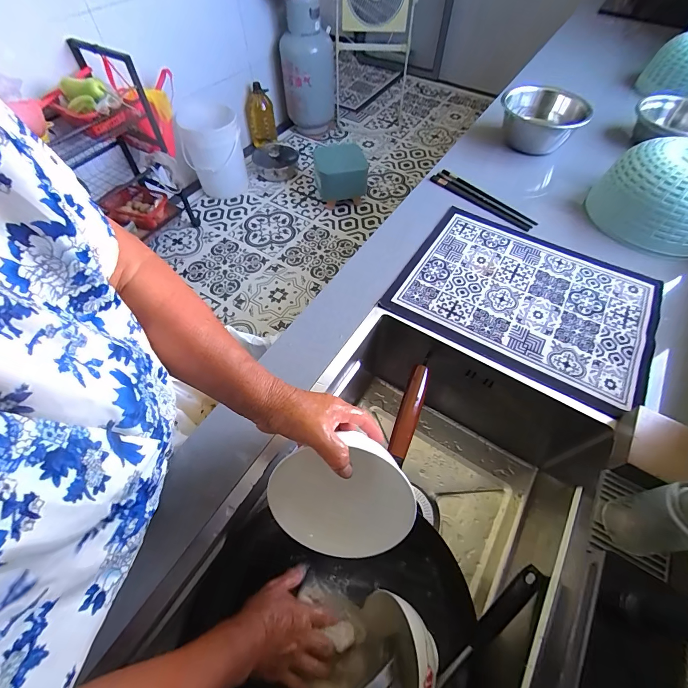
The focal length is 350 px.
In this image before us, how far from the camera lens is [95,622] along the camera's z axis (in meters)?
0.233

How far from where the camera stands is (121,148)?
1.626 metres

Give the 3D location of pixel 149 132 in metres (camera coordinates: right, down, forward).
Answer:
(-0.823, -0.894, 1.491)

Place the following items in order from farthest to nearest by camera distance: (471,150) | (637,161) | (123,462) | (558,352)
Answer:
(471,150)
(637,161)
(558,352)
(123,462)

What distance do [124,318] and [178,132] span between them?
6.643 feet

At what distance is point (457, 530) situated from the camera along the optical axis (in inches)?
22.75

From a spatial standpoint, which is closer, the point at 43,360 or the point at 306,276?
the point at 43,360

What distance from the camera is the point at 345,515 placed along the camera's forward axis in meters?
0.400

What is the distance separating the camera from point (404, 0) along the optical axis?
2064 mm

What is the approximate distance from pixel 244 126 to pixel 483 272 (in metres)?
2.274

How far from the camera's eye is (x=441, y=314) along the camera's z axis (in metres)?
0.573

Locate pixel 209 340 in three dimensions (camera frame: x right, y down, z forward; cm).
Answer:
(-12.8, -0.4, 33.5)

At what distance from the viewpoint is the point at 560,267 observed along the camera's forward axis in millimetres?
627

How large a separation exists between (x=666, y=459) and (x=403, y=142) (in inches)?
101.88

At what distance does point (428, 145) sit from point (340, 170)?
919 mm

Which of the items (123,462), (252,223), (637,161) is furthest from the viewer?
(252,223)

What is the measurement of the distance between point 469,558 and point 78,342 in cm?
59.9

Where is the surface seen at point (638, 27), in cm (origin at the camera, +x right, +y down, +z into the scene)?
(109.0, -117.1, 130.4)

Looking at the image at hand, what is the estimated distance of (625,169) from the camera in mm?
640

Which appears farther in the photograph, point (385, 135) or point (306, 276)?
point (385, 135)

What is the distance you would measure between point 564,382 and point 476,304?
6.82 inches

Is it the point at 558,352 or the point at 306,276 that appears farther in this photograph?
the point at 306,276

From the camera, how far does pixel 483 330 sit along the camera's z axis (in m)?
0.552
